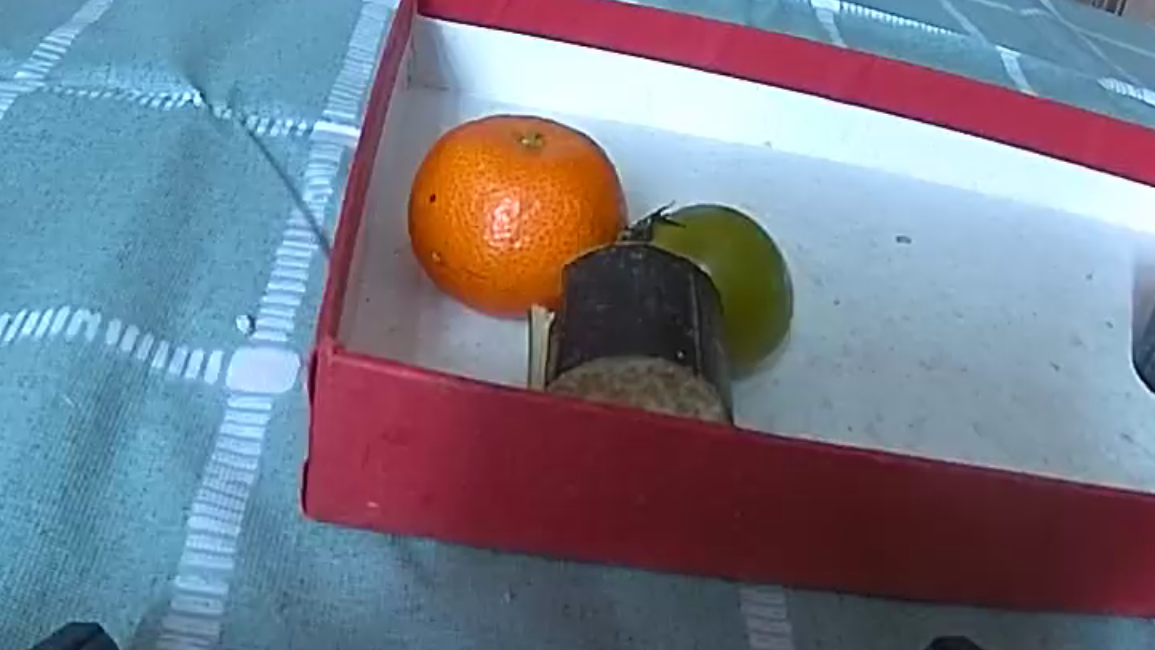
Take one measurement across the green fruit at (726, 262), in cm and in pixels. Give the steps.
Real size ≈ 3.2 cm
Edge pixels: (690, 206), (780, 344)
Size in pixels = √((780 - 690)² + (344 - 206)²) = 165 px
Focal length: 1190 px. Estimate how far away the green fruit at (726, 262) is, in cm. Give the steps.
Distance = focal length × real size / size in pixels = 1190 × 3.2 / 165 = 23.1 cm
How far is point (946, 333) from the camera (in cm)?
27.6
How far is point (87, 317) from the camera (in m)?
0.219
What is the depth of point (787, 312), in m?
0.233
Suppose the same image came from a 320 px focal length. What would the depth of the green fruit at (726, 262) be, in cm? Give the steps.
Distance = focal length × real size / size in pixels = 320 × 3.2 / 165 = 6.2 cm
